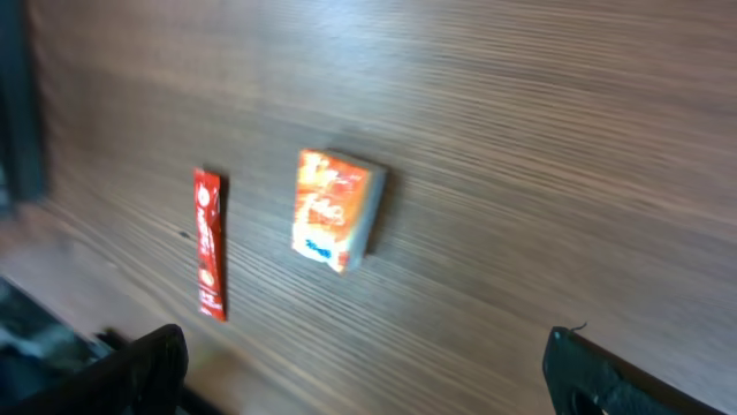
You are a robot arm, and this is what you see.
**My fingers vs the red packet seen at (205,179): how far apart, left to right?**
Estimate: 5.5 in to the left.

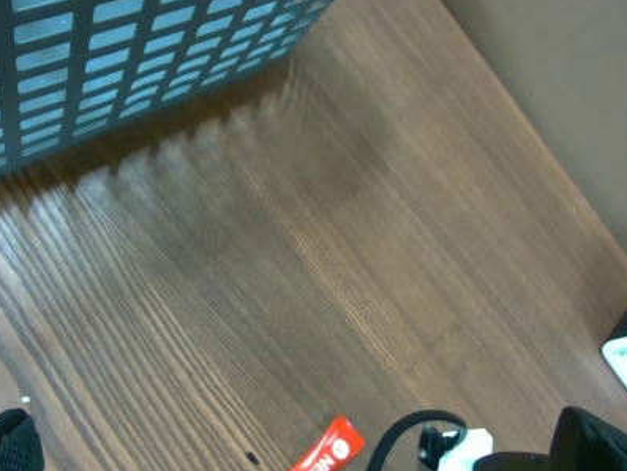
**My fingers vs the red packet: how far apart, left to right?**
Estimate: 1.4 in to the right.

